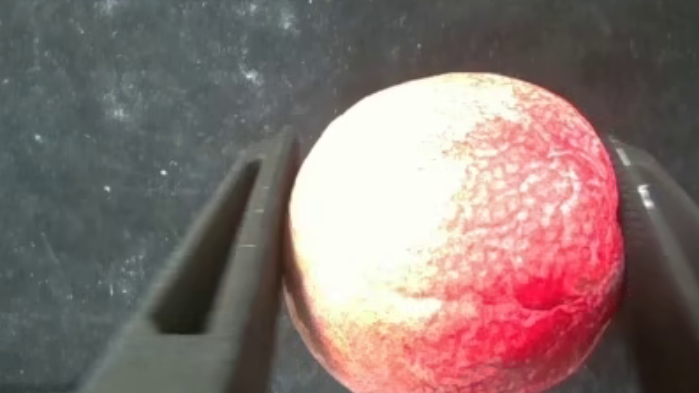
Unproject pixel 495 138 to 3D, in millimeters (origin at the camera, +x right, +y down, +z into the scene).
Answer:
(25, -10, 96)

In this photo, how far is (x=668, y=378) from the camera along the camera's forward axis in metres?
0.09

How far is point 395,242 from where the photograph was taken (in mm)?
91

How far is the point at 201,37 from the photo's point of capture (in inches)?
6.05

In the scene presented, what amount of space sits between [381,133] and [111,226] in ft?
0.31

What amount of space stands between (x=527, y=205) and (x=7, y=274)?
0.14 metres

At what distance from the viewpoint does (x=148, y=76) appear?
156 mm

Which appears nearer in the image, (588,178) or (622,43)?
(588,178)

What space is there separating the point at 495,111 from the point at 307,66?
6.5cm

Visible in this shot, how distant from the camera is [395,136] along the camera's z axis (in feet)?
0.32

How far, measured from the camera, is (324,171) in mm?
103

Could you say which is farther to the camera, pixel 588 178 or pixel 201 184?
pixel 201 184

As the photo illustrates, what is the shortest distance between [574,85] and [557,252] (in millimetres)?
69

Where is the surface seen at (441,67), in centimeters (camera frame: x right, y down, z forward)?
(2.4, -3.3, 14.6)

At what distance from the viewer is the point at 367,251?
9.3cm

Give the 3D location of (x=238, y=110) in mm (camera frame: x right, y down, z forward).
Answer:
(-29, -23, 154)

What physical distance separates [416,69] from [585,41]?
44 millimetres

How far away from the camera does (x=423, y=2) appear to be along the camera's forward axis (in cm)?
14.6

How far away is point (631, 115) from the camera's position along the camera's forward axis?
5.54 inches

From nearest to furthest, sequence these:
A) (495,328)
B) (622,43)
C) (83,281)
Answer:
(495,328), (622,43), (83,281)

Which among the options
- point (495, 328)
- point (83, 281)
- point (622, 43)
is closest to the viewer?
point (495, 328)
